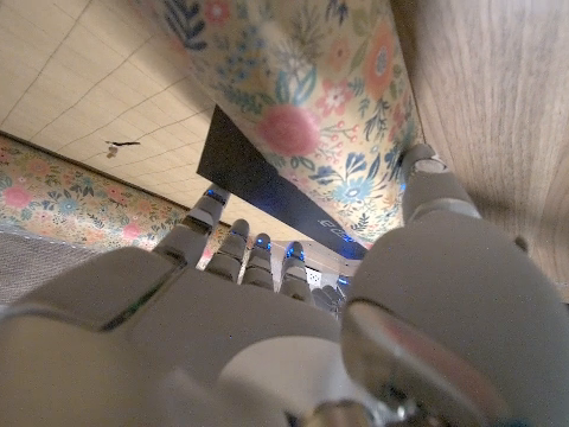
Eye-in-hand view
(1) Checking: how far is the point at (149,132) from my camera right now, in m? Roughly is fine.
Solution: 0.25
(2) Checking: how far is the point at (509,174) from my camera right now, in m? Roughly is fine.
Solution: 0.20
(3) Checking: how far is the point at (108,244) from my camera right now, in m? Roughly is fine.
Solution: 0.39
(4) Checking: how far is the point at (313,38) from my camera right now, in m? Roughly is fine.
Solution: 0.07
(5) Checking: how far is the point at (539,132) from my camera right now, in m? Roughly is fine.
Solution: 0.15
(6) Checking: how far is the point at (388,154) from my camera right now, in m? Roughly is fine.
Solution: 0.10
